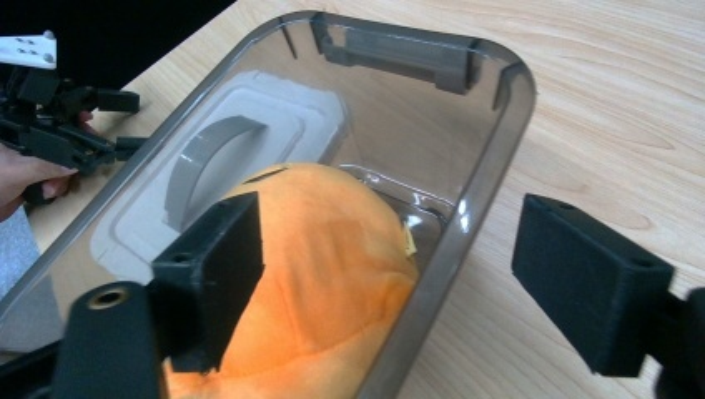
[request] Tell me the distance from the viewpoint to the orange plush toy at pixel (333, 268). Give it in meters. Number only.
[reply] 0.15
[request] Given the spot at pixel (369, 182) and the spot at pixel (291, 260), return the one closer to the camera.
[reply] spot at pixel (291, 260)
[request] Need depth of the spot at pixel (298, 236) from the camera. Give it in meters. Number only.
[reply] 0.15
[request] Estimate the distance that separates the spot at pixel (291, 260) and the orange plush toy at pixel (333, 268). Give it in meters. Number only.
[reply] 0.02
